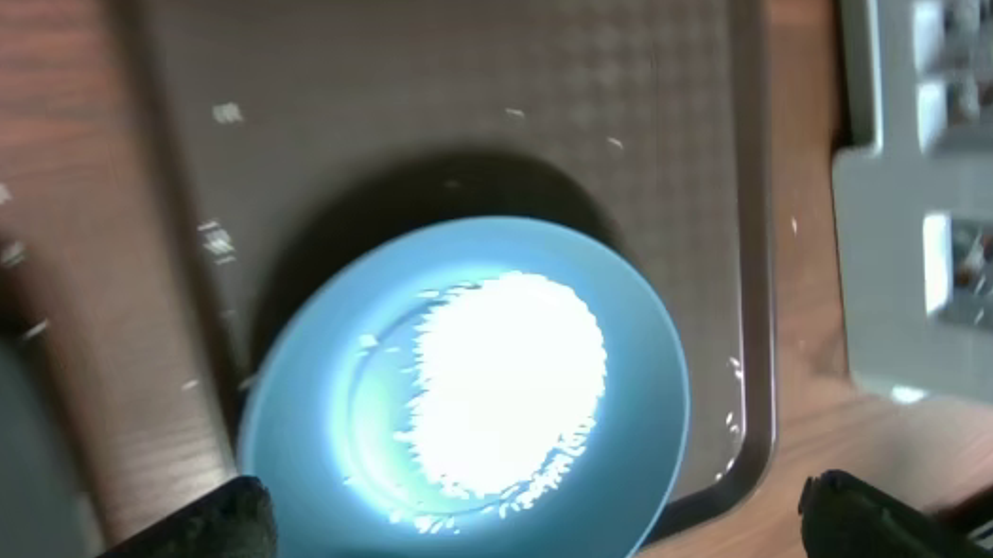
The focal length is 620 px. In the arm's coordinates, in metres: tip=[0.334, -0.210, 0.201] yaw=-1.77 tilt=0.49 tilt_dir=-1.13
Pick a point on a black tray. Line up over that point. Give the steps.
Black tray: at (401, 87)
Where the gripper would land: (357, 296)
Gap right in the picture: about 0.024 m
Gap up in the picture: about 0.090 m
Picture right, in the arm's axes = (cos(yaw), sin(yaw)) = (cos(-1.77), sin(-1.77)) = (-0.198, -0.980)
Picture up, in the arm's axes = (-sin(yaw), cos(yaw)) = (0.980, -0.198)
Move = gap right * picture right + gap up * picture up = 0.024 * (-0.198, -0.980) + 0.090 * (0.980, -0.198) = (0.083, -0.041) m
Goal = tip + move = (0.334, -0.210) + (0.083, -0.041) = (0.417, -0.251) m
Distance to move = sqrt(0.083^2 + (-0.041)^2) = 0.093 m
Lined up before the move (within 0.02 m)? 0.093 >= 0.02, so no
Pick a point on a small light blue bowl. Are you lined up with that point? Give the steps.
Small light blue bowl: at (401, 555)
Where the gripper would land: (357, 296)
Gap right in the picture: about 0.017 m
Gap up in the picture: about -0.132 m
Picture right, in the arm's axes = (cos(yaw), sin(yaw)) = (cos(-1.77), sin(-1.77)) = (-0.198, -0.980)
Picture up, in the arm's axes = (-sin(yaw), cos(yaw)) = (0.980, -0.198)
Move = gap right * picture right + gap up * picture up = 0.017 * (-0.198, -0.980) + (-0.132) * (0.980, -0.198) = (-0.133, 0.009) m
Goal = tip + move = (0.334, -0.210) + (-0.133, 0.009) = (0.201, -0.201) m
Distance to move = sqrt((-0.133)^2 + 0.009^2) = 0.133 m
Lined up (within 0.02 m)? 0.133 >= 0.02, so no
